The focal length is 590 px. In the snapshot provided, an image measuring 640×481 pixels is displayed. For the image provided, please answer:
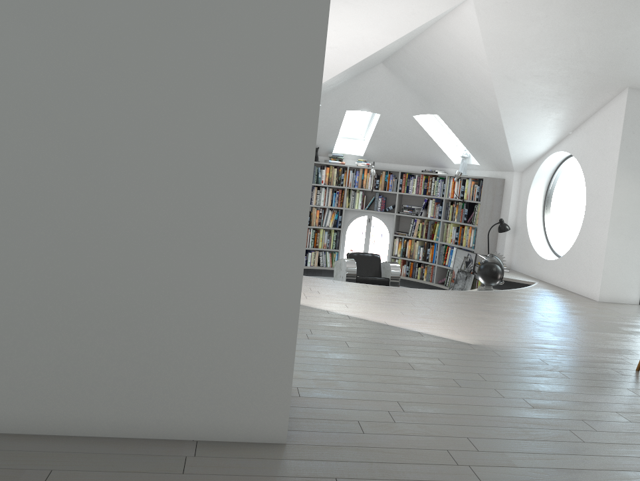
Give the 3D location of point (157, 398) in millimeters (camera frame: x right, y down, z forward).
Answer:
(-649, 630, 2375)

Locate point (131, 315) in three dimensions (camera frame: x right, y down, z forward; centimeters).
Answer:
(-74, 29, 232)

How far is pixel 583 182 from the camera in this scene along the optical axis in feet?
104

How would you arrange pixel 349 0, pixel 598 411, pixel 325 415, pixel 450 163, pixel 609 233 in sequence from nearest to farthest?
pixel 325 415
pixel 598 411
pixel 349 0
pixel 609 233
pixel 450 163

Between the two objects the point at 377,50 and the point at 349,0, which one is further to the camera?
the point at 377,50

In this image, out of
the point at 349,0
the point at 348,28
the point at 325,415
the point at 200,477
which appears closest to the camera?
the point at 200,477

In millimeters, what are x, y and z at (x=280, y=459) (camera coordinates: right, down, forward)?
(-154, 857, 2335)

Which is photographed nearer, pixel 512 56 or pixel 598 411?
pixel 598 411

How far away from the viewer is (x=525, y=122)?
24.4ft

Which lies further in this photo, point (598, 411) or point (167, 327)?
point (598, 411)

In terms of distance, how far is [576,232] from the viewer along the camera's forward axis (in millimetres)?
23212

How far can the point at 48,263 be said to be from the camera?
225cm

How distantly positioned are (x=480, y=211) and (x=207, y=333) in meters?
7.45

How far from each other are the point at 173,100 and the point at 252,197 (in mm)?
478

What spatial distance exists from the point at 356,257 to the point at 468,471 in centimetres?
658

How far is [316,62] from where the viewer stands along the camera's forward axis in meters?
2.30

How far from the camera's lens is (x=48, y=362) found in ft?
7.55

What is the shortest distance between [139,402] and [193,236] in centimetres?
70

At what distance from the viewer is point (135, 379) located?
2353 mm

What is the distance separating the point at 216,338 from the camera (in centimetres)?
238

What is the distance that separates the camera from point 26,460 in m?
2.13

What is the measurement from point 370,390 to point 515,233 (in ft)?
21.2

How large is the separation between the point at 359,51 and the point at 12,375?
16.0ft
